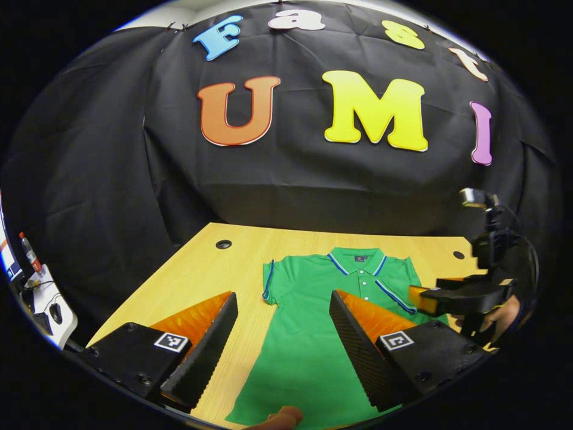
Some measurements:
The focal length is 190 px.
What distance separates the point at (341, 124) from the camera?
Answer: about 501 millimetres
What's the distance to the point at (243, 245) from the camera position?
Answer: about 582 millimetres
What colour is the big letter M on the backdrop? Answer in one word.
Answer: Yellow
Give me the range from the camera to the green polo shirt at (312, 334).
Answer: about 277 millimetres
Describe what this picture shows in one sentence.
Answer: A gripper with two jaws is held over a green polo shirt on a wooden table, with a second gripper at the right and colourful letters on a black backdrop behind.
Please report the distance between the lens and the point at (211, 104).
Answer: about 542 millimetres
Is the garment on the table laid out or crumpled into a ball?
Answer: Laid out
